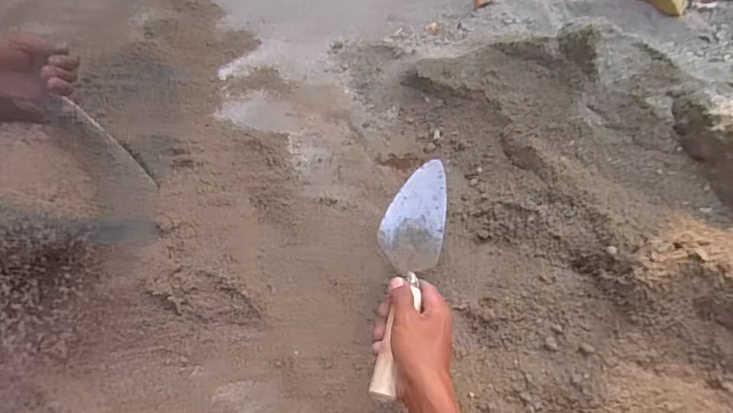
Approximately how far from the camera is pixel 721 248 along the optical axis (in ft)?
1.95

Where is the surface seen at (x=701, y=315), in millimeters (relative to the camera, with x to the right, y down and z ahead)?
(384, 125, 589)

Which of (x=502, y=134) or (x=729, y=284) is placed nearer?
(x=729, y=284)

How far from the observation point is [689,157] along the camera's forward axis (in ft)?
2.24

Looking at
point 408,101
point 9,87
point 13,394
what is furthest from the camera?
point 408,101

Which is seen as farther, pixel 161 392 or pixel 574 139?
pixel 574 139

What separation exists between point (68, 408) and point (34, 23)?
694 millimetres

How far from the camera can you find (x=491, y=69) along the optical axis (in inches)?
32.20

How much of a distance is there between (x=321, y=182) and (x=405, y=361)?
360mm

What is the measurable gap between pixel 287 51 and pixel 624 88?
55.4 centimetres

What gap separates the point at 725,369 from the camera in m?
0.57

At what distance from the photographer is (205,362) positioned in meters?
0.64

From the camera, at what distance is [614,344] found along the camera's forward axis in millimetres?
619

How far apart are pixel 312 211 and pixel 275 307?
15.7cm

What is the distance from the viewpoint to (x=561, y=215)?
27.80 inches

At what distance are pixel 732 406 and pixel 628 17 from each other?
2.190 feet

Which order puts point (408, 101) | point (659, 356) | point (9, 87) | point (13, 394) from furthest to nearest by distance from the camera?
1. point (408, 101)
2. point (9, 87)
3. point (659, 356)
4. point (13, 394)

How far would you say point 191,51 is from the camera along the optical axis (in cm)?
87.9

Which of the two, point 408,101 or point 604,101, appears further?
point 408,101

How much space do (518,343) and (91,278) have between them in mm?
522

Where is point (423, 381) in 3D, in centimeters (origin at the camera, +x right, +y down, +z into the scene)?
(5.3, 16.4, 47.5)

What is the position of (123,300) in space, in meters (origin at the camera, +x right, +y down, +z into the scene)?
(-0.291, 0.113, 0.602)

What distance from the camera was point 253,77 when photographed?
0.88 m
